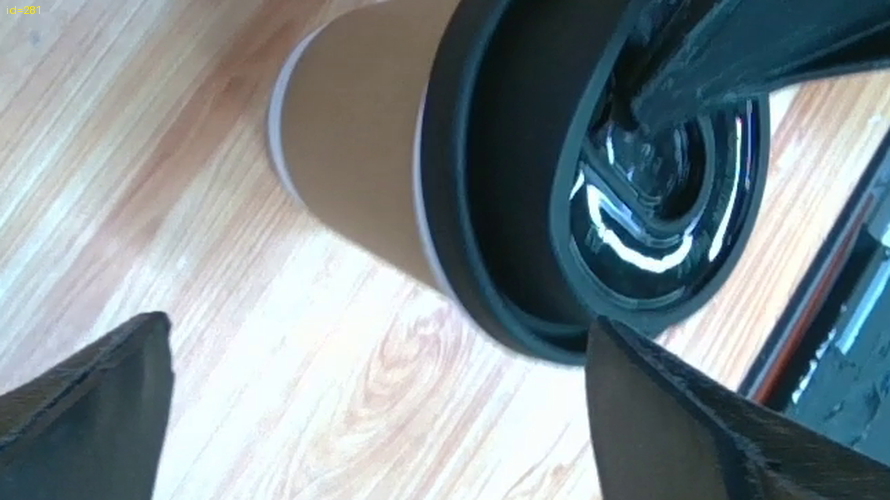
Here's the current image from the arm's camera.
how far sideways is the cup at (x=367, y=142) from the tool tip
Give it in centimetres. To be in line with the cup at (x=367, y=142), the fingertips should slide 0.3 centimetres to the left.
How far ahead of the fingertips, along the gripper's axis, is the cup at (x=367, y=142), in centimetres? Along the tool axis, the cup at (x=367, y=142) sits beyond the tool tip by 5.2 centimetres.
